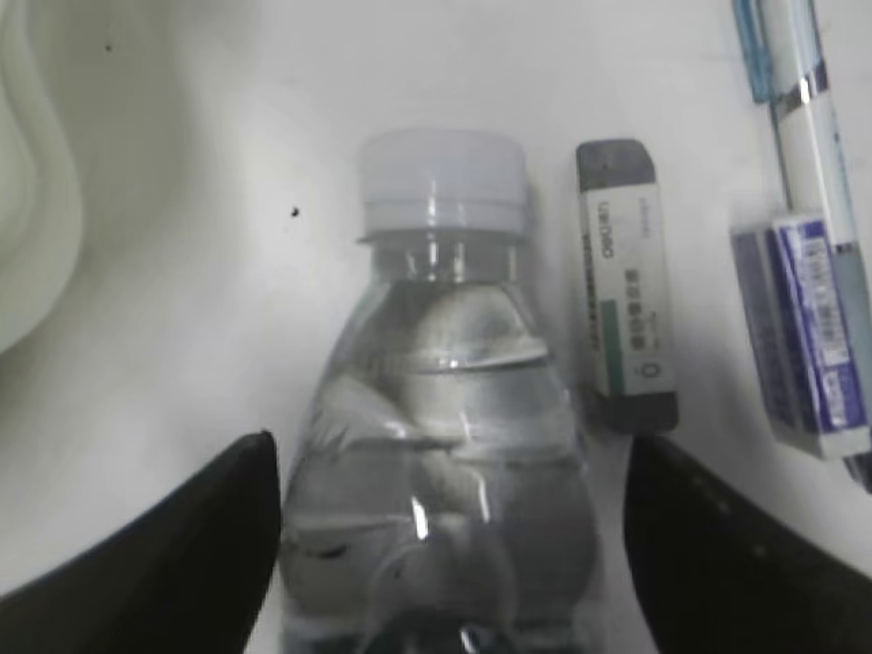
fingertip advance needed to reach the grey-ended eraser at (626, 305) (millimeters)	39
L/R of the grey-ended eraser at (626, 305) w.r.t. gripper	right
fingers to the blue-sleeved eraser at (804, 334) forward along the tool axis (millimeters)	30
the pen distance (gripper tips) (millimeters)	121
claw alignment to the blue-sleeved eraser at (804, 334) (millimeters; positive means right and up)	73, 19
gripper line to the grey-ended eraser at (626, 305), vertical (wrist cam) (millimeters; positive means up)	22
